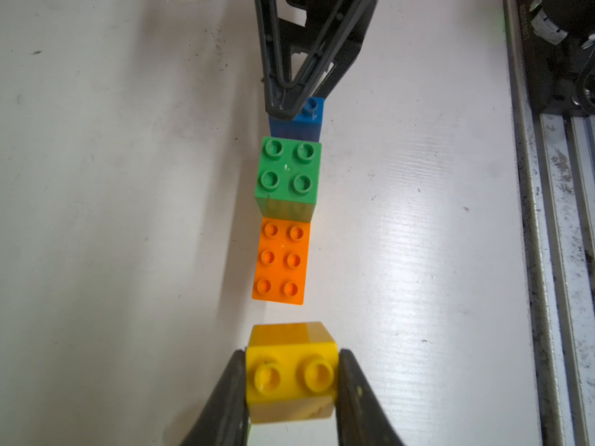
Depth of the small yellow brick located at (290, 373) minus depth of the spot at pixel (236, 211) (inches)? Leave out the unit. -5.2
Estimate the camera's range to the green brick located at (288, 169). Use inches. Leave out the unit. 5.3
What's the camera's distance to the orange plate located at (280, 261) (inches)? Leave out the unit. 5.9
